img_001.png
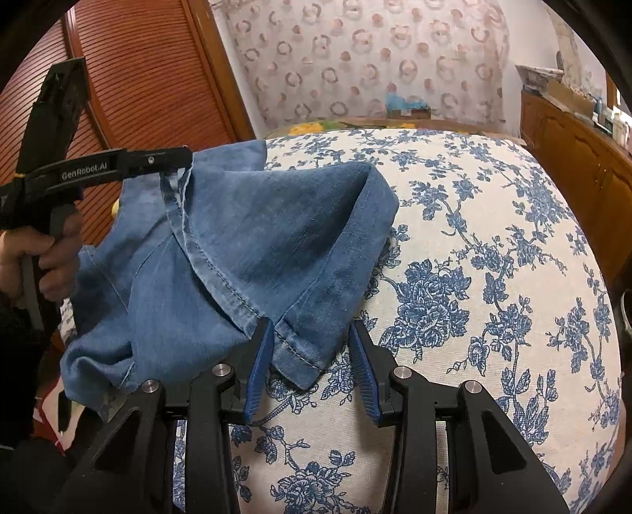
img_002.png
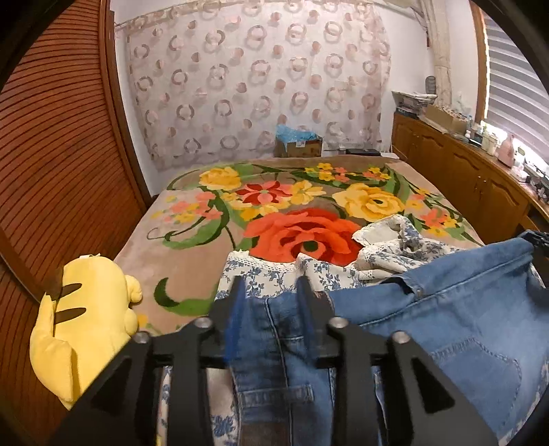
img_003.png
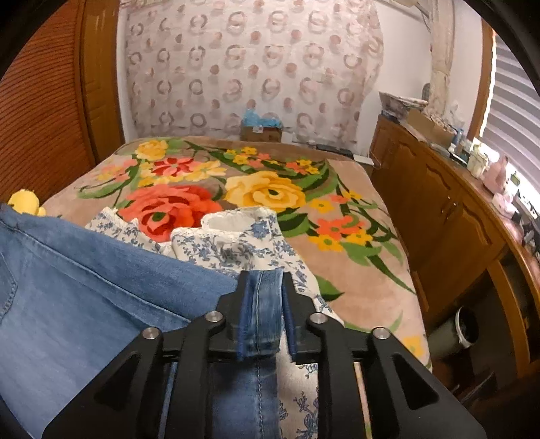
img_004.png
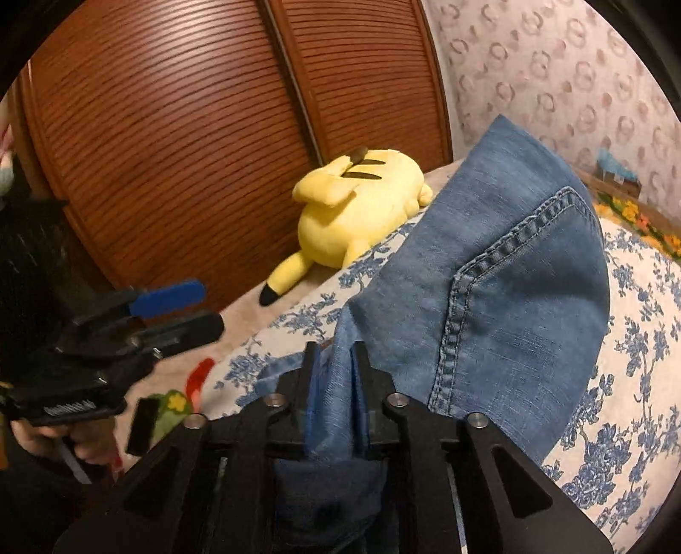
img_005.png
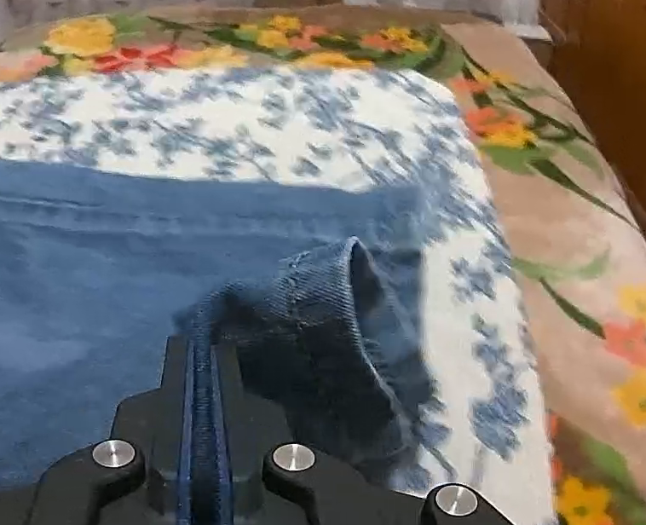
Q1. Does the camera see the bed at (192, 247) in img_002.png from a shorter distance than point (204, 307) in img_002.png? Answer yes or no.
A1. no

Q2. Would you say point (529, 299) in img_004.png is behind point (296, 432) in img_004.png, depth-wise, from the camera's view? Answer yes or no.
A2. yes

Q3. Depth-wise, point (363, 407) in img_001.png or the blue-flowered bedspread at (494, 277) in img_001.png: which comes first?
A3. point (363, 407) in img_001.png

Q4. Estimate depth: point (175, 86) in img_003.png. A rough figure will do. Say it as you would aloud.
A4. one hundred forty-three centimetres

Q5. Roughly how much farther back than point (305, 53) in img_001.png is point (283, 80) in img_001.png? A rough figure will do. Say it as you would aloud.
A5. twenty-five centimetres

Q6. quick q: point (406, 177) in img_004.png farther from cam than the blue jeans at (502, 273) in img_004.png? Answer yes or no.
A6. yes

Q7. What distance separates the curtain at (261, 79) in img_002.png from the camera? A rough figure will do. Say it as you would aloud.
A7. one hundred thirty-eight centimetres

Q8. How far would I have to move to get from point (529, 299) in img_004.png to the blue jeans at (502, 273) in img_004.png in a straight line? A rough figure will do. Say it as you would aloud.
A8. two centimetres

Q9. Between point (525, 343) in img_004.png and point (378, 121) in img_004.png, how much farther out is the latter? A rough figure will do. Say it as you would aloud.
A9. sixty-eight centimetres

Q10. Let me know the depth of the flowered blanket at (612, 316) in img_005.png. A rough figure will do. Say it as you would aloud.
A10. fifty-eight centimetres

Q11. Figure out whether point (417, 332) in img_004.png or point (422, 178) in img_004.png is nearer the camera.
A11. point (417, 332) in img_004.png

